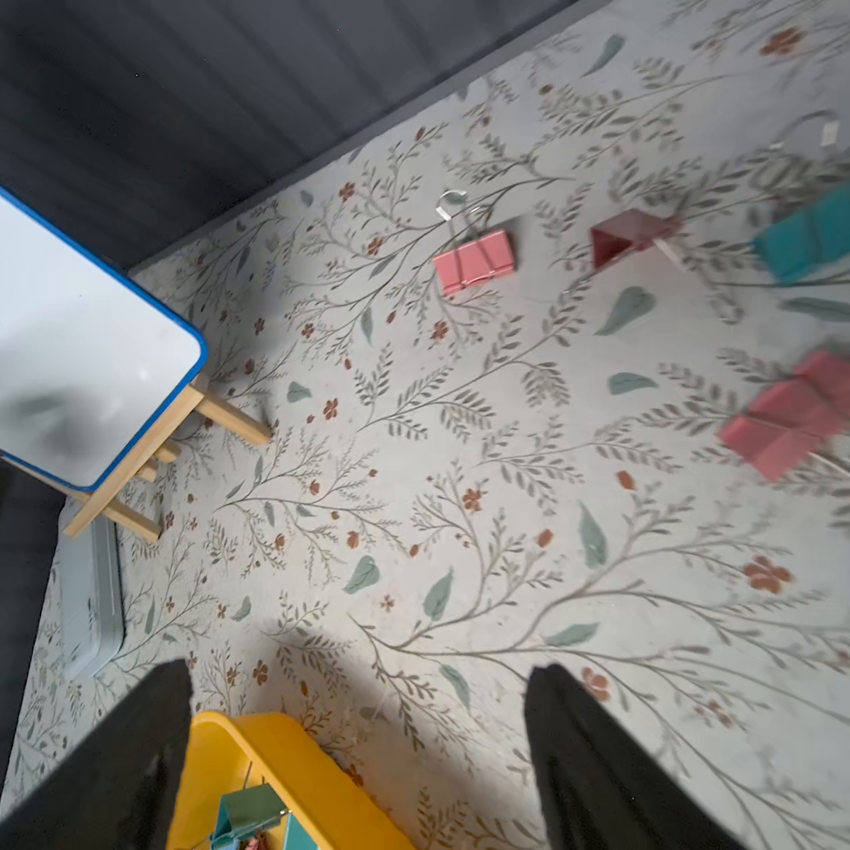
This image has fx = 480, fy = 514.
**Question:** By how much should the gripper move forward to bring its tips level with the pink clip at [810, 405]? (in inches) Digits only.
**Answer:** 4.3

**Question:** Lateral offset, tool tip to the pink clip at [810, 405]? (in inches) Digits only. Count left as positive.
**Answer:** -6.9

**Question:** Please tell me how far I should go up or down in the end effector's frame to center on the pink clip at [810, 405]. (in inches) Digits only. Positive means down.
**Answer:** -0.3

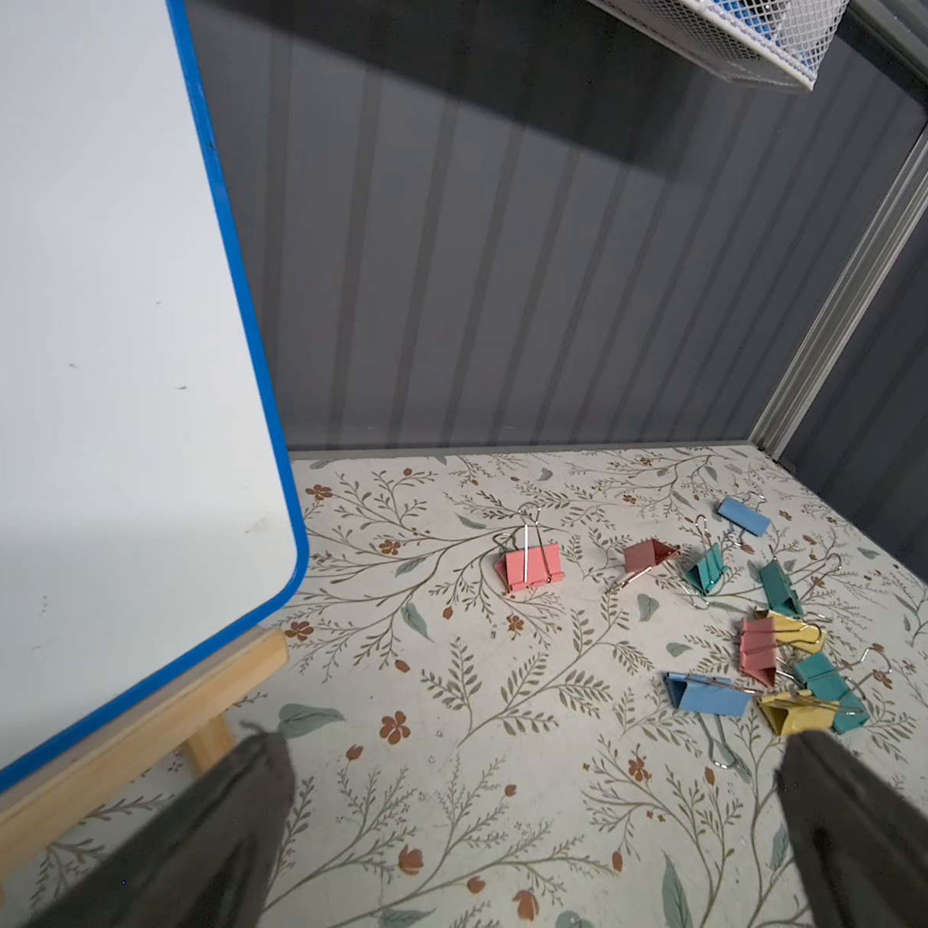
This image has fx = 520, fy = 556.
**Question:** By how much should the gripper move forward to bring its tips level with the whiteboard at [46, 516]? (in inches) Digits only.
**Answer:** 2.6

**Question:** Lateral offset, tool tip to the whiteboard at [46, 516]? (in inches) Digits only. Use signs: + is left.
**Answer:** 5.5

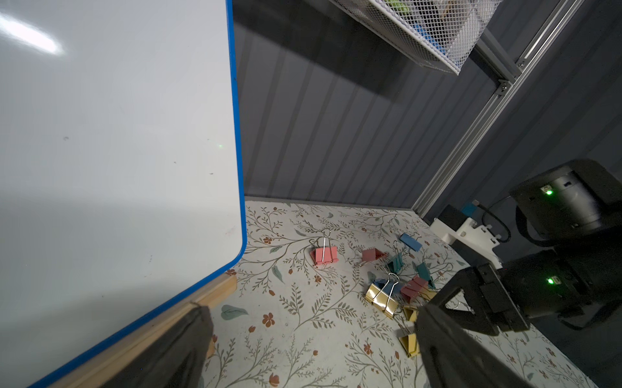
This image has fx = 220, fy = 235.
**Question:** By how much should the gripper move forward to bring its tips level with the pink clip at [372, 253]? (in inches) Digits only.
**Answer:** 10.0

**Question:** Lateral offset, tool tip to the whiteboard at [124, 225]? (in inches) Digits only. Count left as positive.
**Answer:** 4.7

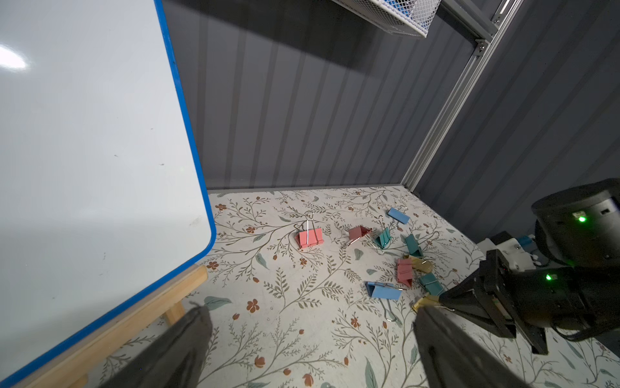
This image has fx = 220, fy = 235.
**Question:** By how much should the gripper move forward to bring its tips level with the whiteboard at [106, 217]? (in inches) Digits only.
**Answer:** 2.6

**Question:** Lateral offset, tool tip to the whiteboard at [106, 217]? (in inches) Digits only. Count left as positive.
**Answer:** 5.6

